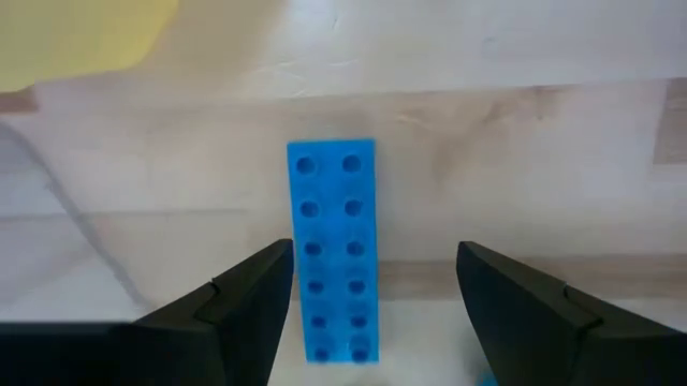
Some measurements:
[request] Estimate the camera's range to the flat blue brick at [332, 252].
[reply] 5.3 inches
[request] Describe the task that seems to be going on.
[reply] The gripper seems to be lining up to pick something up from the wooden surface.
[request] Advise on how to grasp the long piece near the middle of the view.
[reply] Close the fingers gently on its two long sides, keeping low because it lies flat on the surface.
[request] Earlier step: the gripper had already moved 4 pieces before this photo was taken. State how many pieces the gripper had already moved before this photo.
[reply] The gripper had already moved 4 pieces.
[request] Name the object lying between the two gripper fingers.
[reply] It is a flat blue toy brick with two rows of round studs or holes.
